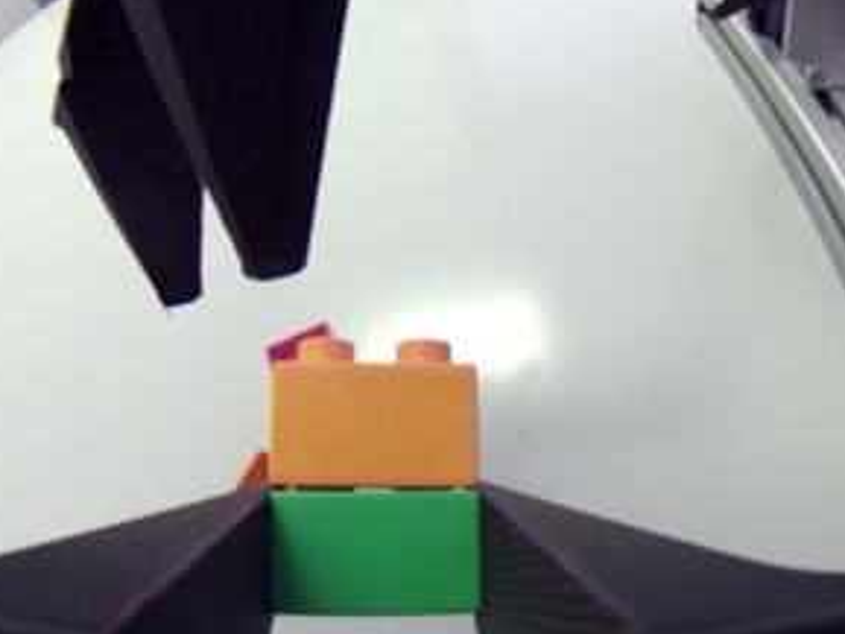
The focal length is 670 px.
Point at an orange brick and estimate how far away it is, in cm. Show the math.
Pixel: (375, 416)
Endpoints: (270, 411), (475, 411)
Size in the image = 475 − 270 = 205 px
True size ≈ 3.2 cm
Distance from the camera = focal length × true size ÷ size in the image = 670 × 3.2 ÷ 205 = 10.5 cm
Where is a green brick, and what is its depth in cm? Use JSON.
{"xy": [375, 550], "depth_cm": 9.8}
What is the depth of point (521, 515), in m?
0.085
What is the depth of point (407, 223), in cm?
33.1
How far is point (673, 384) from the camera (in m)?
0.244
